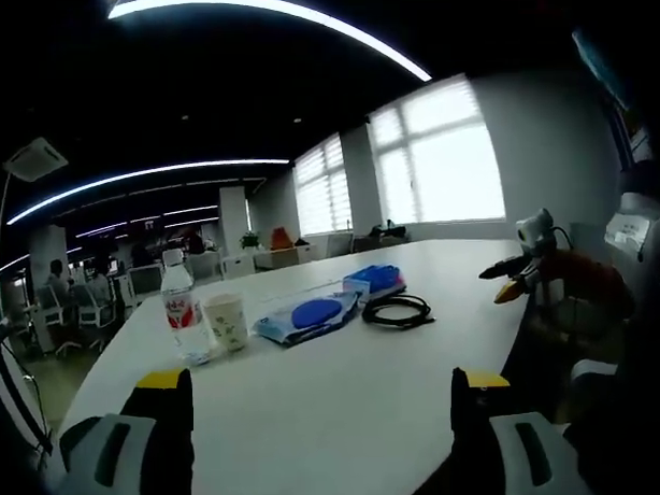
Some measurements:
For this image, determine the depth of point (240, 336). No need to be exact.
That's 33cm.
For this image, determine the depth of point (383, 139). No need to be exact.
That's 318cm.
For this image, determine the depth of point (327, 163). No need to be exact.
That's 428cm.
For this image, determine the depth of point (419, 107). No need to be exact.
That's 253cm.
